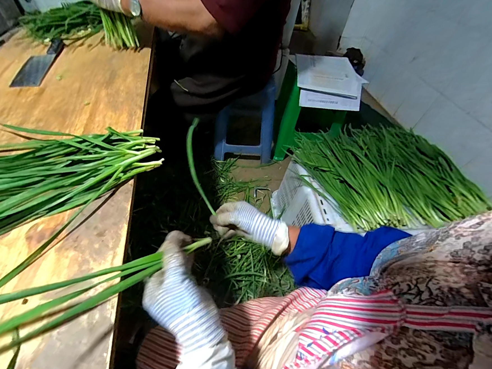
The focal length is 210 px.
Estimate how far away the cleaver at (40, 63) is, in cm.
62.5
